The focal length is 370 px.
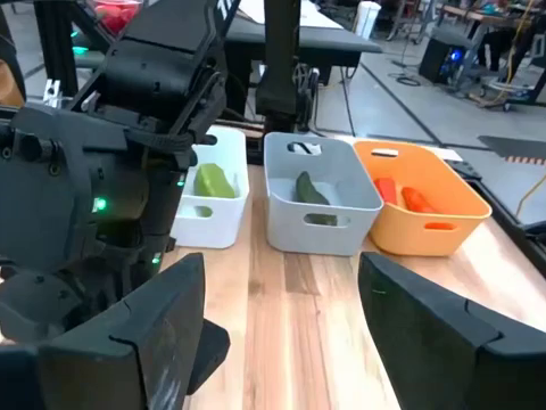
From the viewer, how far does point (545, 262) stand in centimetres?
52.6

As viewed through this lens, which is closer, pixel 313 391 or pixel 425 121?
pixel 313 391

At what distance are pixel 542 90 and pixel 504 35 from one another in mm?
940

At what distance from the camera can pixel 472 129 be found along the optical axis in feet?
12.532

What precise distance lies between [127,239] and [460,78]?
5.544 m

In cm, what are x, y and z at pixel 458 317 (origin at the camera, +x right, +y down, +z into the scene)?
(3.4, 2.0, 6.9)

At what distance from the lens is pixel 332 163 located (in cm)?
60.2

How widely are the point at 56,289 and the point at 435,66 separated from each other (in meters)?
5.764

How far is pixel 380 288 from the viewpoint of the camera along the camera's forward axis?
93 mm

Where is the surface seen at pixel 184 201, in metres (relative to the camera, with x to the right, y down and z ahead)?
(-0.099, -0.004, 0.406)

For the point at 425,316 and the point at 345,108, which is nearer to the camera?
the point at 425,316

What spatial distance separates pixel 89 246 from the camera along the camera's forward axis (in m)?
0.169

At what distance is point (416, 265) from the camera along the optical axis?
0.498 metres

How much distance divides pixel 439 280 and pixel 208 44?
411 millimetres

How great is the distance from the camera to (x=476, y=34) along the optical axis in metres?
4.746

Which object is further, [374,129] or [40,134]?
[374,129]

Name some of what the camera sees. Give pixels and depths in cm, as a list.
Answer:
- dark green cucumber [312,189]: 55.7 cm

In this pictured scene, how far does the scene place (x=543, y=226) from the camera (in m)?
0.565
